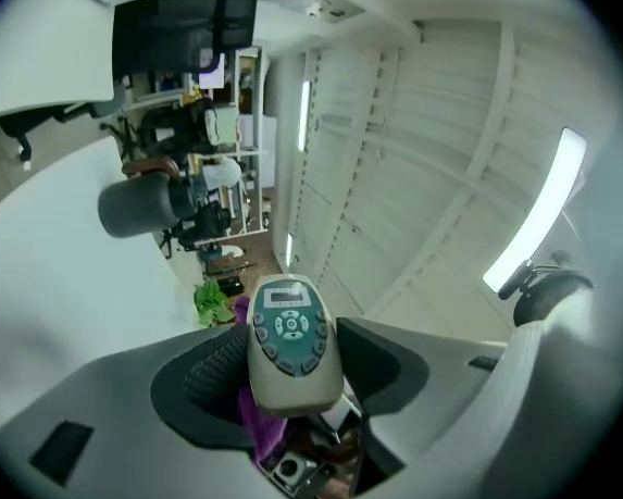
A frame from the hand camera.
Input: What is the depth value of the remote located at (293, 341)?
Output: 0.3 feet
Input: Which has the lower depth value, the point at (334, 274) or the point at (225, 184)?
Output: the point at (225, 184)
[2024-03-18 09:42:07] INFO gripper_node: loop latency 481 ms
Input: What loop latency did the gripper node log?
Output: 481 ms
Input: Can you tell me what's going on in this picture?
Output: A sideways fisheye view shows a gripper holding a small beige device with a teal button panel, in a workspace with white tables, shelves, a plant and a white ceiling with strip lights.
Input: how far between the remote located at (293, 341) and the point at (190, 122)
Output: 5.7 feet
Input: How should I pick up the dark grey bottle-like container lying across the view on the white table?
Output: Grip it around its body and keep it upright.
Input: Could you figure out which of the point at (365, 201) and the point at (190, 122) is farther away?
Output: the point at (365, 201)
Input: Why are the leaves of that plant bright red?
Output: They aren't red; the leaves are green.
